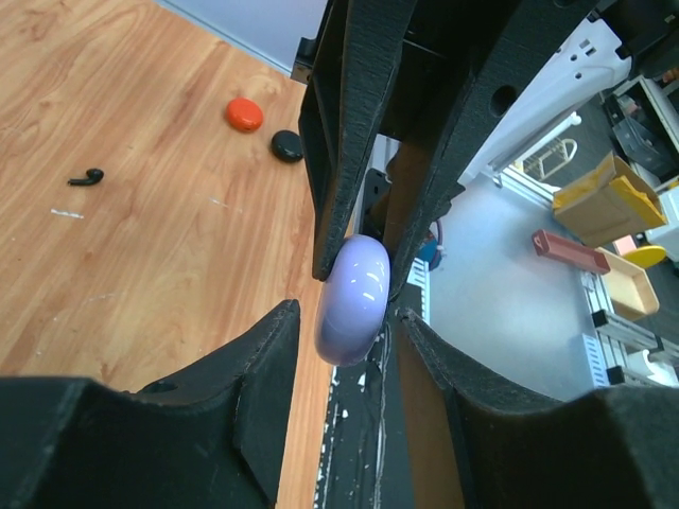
The photo places point (93, 303) at a depth of 36.0cm.
The photo places point (246, 484) at a depth of 7.7cm.
The photo places point (106, 31) at a depth of 51.5cm.
The photo places point (398, 28) at a depth of 12.0cm.
The photo places point (388, 323) at a depth of 51.0cm.
The photo places point (282, 223) at a depth of 50.9cm.
The depth of point (49, 211) is 37.7cm.
